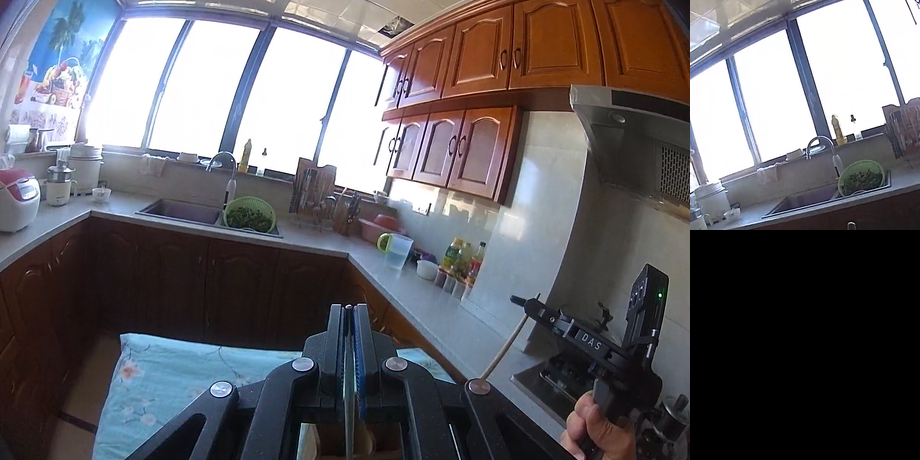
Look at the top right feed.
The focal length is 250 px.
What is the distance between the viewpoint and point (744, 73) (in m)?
2.207

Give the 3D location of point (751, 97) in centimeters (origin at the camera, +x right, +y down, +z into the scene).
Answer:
(-47.3, -16.4, 218.5)

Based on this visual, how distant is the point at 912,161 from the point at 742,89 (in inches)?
60.51

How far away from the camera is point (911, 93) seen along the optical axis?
70.70 inches

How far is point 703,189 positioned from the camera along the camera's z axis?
1.758 meters

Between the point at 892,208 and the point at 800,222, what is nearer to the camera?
the point at 892,208

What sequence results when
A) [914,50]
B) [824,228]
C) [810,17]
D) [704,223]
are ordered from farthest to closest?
1. [810,17]
2. [914,50]
3. [704,223]
4. [824,228]

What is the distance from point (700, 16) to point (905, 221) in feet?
6.213

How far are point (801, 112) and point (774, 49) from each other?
612 millimetres

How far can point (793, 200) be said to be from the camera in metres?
1.682

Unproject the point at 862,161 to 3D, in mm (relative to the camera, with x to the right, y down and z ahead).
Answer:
(368, 292, 1559)

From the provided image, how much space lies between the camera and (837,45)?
1.975 meters

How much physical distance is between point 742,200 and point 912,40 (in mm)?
1888

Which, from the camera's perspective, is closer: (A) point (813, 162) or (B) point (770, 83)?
(A) point (813, 162)

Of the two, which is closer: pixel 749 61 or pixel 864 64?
pixel 864 64

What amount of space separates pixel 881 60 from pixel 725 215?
5.316ft

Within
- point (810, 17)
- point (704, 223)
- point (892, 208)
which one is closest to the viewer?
point (892, 208)

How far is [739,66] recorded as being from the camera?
2226 millimetres

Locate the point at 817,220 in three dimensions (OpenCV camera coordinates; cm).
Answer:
(5.7, 55.7, 125.9)

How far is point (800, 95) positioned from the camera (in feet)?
6.734

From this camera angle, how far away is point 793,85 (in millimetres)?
2073

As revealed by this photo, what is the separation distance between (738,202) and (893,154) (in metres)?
1.333

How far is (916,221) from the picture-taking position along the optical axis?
1104 millimetres
